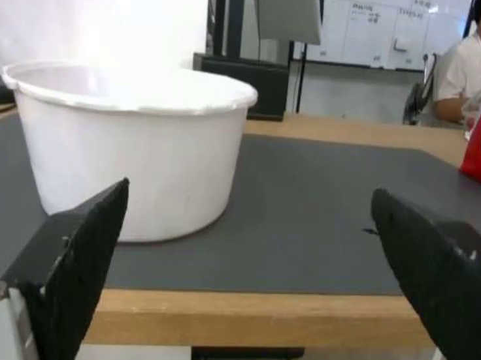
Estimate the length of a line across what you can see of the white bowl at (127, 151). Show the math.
Real size ≈ 18.0 cm
Edge pixels: (28, 151), (239, 151)
Size in the image = 239 - 28 = 211 px
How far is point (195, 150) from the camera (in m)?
0.252
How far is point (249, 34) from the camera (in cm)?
289.5
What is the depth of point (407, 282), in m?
0.103
